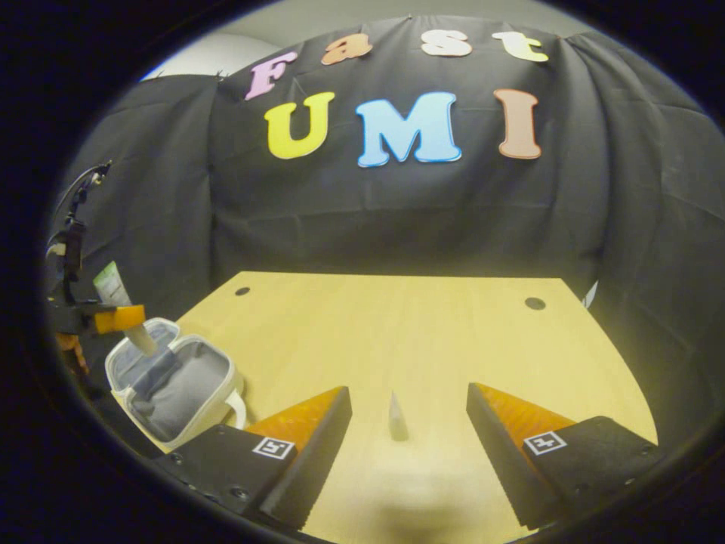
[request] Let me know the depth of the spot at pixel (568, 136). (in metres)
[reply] Roughly 0.449 m.
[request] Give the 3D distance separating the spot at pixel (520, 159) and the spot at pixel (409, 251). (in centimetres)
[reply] It comes to 48.2 cm.
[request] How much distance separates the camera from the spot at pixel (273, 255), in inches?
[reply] Approximately 36.3 in.
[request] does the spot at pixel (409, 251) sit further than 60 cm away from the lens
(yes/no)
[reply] Yes
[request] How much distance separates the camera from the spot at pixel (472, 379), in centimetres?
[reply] Around 32.7 cm.
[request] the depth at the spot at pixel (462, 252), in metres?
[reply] About 0.722 m.
